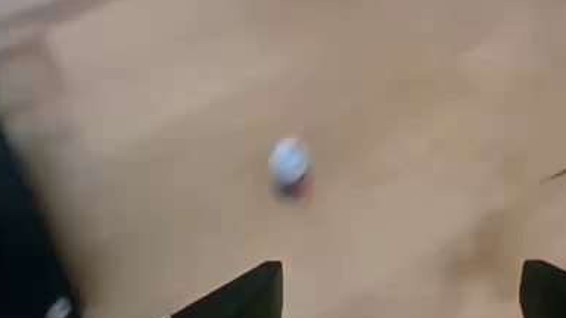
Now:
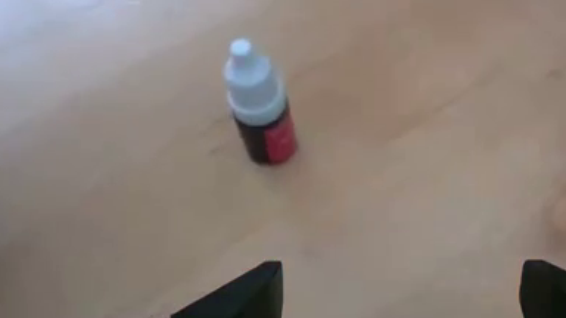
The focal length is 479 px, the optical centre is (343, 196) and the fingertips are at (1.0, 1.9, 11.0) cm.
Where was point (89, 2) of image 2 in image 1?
[163, 48]
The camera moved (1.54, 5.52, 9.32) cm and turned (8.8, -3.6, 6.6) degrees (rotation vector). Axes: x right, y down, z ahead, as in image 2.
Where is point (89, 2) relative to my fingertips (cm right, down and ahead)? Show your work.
Same point in image 1: (163, 48)
Lens distortion: small
Without the rotation = (163, 48) rotated by (-8.8, 3.6, -6.6) degrees = (191, 146)
Disparity in y = 146 - 2 = 144 px
Pixels from centre = 146 - 196 = -50 px
Depth = (focal length * move down - pixels from centre * move ahead) / disparity = (479 * 5.52 - (-50) * 9.32) / 144 = (2644.08 - (-466)) / 144 = 3110.08 / 144 = 21.6 cm
Right of the camera ~ -11.6 cm
Down from the camera ~ -8.9 cm
Offset = (right, down, depth) - fingertips = (-11.6, -8.9, 21.6) - (1.0, 1.9, 11.0) = (-12.6, -10.8, 10.6) cm
If I closed now, would that point be between the fingertips? no
